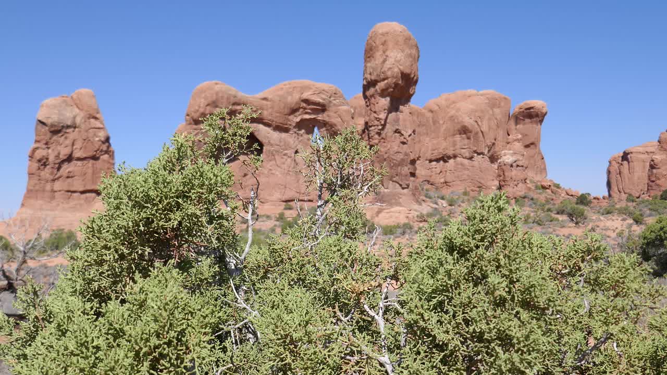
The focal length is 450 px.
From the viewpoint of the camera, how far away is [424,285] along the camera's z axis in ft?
22.4

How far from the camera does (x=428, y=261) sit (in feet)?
24.1

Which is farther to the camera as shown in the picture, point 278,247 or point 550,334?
point 278,247

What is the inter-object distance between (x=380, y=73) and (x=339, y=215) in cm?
2732

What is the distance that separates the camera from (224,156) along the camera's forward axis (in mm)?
10109

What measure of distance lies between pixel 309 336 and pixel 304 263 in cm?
282

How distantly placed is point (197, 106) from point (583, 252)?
3343 cm

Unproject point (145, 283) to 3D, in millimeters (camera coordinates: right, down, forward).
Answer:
(-2952, 1498, 7047)

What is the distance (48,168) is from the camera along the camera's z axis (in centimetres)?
3769

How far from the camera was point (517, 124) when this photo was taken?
5294 centimetres

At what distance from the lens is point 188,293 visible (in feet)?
28.6

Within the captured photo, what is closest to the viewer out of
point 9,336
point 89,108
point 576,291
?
point 576,291

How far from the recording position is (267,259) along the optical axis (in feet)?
32.7

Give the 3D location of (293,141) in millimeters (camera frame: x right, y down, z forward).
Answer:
(-3493, -3995, 39406)

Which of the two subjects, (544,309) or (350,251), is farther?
(350,251)

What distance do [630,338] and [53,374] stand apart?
30.3ft

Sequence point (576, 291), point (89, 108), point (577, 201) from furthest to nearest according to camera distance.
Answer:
1. point (577, 201)
2. point (89, 108)
3. point (576, 291)

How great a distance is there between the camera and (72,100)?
3978 centimetres

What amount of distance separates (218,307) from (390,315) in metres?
3.25

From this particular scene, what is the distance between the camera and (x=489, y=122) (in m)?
50.2

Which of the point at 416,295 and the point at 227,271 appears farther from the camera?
the point at 227,271

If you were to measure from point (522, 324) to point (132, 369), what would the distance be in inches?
218

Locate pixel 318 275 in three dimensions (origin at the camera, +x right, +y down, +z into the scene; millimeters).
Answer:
(-304, 1797, 9203)
